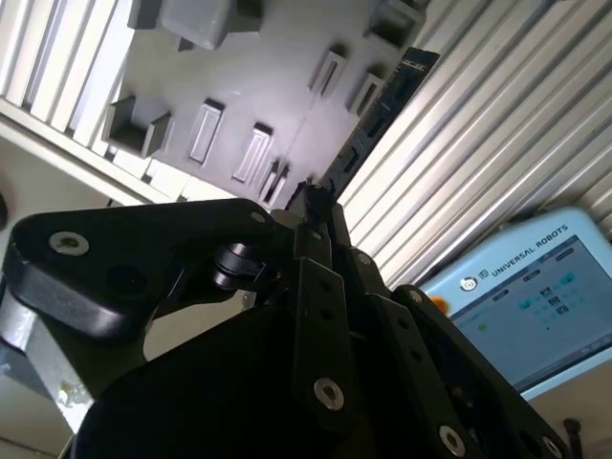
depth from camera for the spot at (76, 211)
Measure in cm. Somewhere near 7.7 cm.
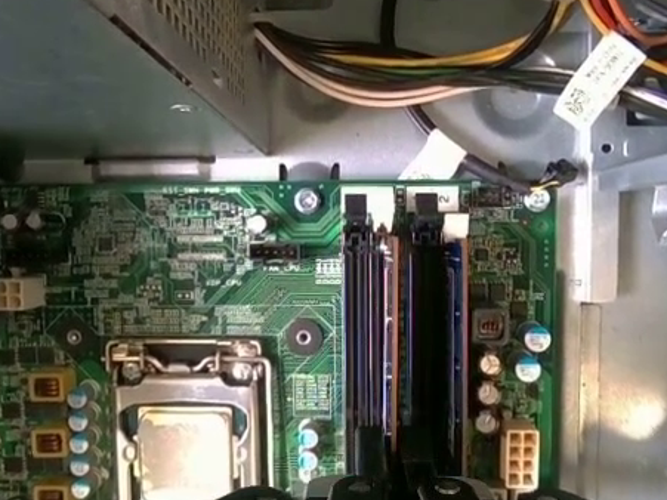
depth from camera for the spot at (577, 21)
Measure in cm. Somewhere near 18.2 cm.
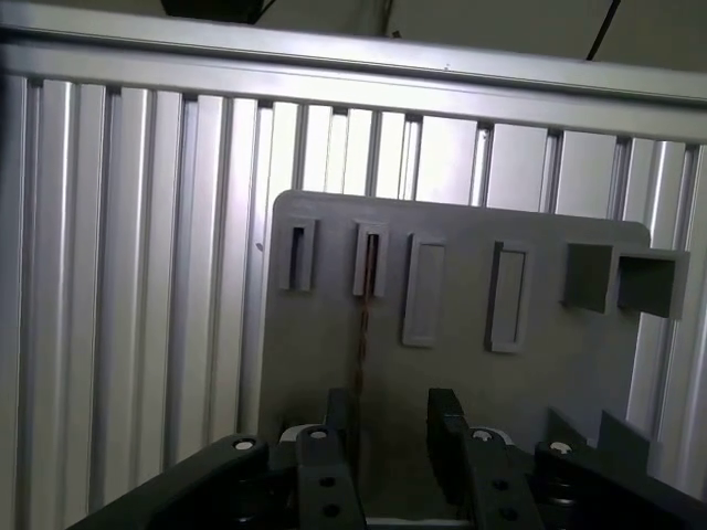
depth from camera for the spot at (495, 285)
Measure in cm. Somewhere near 23.1 cm.
